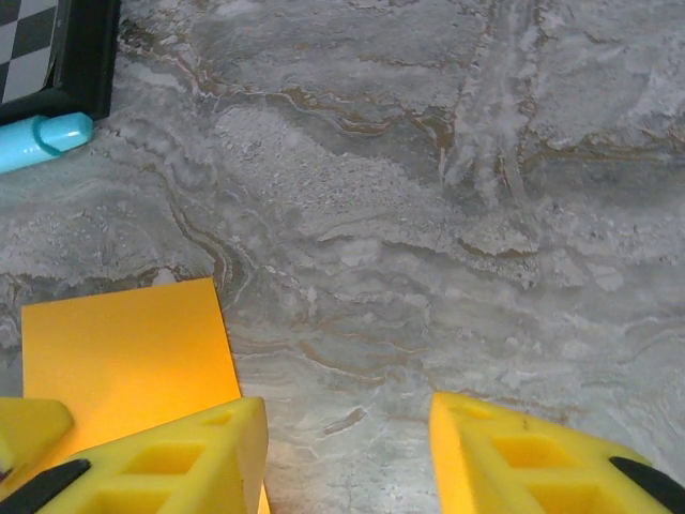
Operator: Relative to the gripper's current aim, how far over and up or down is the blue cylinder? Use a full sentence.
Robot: The in-plane displacement between the gripper axis and the blue cylinder amounts to 231mm to the left and 19mm up.
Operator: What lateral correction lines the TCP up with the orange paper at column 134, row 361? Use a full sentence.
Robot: For the fingers to line up with the orange paper, the hand should shift 114mm to the left.
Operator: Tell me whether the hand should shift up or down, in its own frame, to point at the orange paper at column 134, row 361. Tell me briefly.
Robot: Shift down.
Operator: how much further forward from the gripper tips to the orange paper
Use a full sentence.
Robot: The along-axis distance from the fingertips to the orange paper works out to 110mm.
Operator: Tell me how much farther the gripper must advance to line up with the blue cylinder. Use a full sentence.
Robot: To be level with the blue cylinder, the gripper must still advance 251mm.
